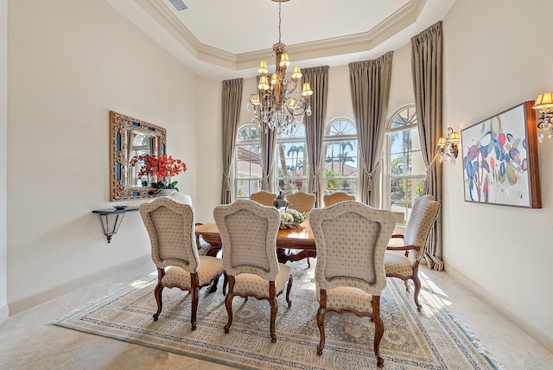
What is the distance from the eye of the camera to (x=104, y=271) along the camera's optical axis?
3.32 meters

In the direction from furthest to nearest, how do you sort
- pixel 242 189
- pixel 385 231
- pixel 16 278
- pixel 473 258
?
pixel 242 189
pixel 473 258
pixel 16 278
pixel 385 231

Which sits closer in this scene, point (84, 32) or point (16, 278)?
point (16, 278)

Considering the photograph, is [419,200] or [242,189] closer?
[419,200]

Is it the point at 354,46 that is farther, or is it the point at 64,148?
the point at 354,46

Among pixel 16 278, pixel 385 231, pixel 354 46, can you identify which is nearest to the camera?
pixel 385 231

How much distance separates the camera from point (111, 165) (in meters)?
3.41

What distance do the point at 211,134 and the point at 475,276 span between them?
17.0ft

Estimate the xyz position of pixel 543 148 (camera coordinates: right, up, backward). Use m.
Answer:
(2.18, 0.30, -1.99)

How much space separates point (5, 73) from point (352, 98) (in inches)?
188

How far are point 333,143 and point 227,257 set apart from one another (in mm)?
3763

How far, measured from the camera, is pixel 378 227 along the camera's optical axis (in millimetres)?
1659

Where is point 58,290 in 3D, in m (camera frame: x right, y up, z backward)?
(-2.48, -1.20, -2.77)

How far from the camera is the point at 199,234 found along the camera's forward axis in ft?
8.73

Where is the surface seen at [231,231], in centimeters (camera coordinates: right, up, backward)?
(-37, -38, -201)

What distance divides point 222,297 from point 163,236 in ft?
3.43

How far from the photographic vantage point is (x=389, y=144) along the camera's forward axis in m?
4.74

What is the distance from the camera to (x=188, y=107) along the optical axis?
17.1 feet

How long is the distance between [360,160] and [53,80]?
4.68 meters

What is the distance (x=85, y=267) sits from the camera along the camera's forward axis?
308 cm

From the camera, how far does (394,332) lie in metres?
2.11

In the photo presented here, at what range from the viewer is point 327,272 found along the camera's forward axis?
182 cm

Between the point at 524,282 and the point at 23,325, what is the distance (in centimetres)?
453
